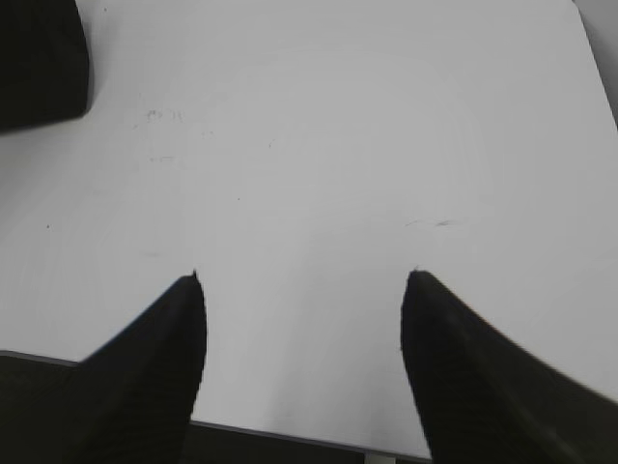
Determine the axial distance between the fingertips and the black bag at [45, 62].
12.6 in
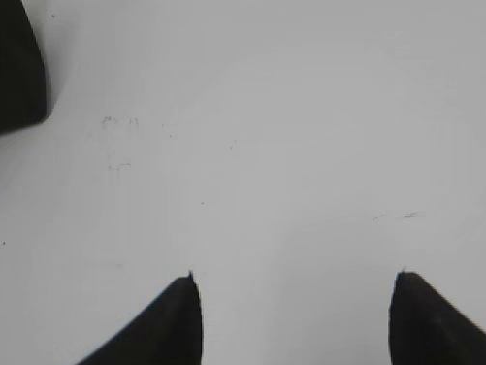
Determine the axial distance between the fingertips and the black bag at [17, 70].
12.5 in
